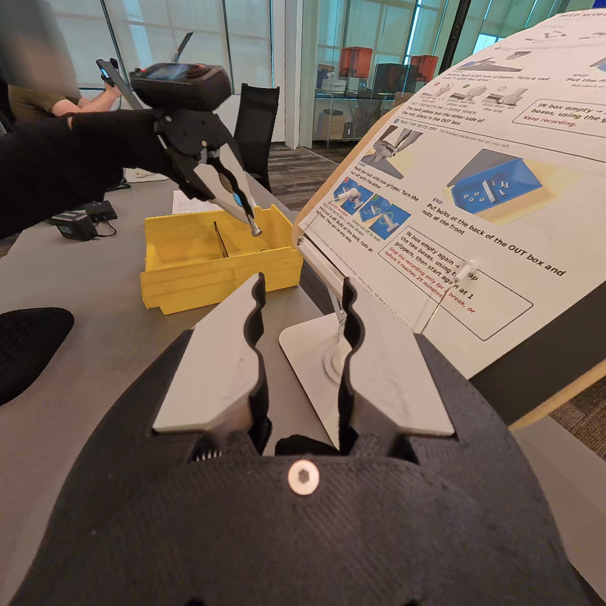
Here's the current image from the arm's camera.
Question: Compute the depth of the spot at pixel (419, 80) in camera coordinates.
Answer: Around 456.1 centimetres

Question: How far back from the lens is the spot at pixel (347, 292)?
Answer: Around 12.6 centimetres

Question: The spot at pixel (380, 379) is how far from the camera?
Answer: Around 7.5 centimetres

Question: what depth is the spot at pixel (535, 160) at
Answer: Around 20.3 centimetres

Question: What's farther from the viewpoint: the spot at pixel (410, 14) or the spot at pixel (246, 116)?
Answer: The spot at pixel (410, 14)

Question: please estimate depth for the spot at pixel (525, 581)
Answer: Around 3.8 centimetres

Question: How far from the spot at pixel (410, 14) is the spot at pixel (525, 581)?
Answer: Around 674.7 centimetres

